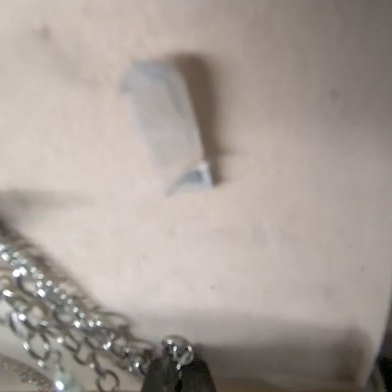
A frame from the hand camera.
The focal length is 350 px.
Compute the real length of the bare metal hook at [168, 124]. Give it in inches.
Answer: around 0.8 inches
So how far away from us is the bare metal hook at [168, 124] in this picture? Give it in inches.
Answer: around 2.0 inches
